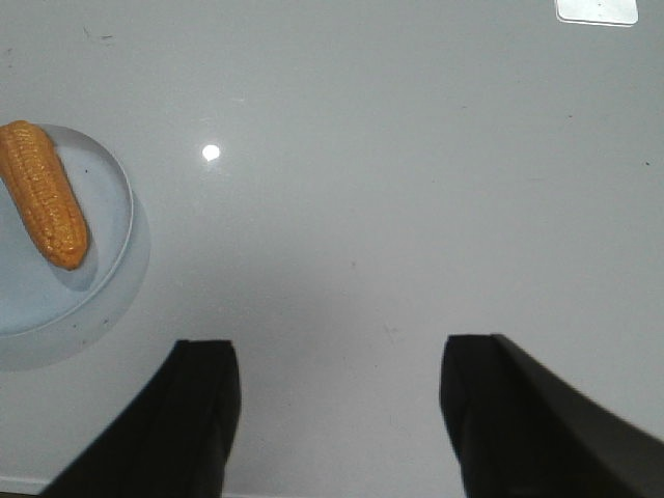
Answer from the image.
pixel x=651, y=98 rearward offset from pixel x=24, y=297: 8.3cm.
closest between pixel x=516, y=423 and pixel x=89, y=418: Pixel x=516, y=423.
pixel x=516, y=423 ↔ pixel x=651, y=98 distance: 51.8cm.
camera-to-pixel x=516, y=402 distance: 9.1cm.
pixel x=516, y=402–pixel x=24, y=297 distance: 42.1cm.
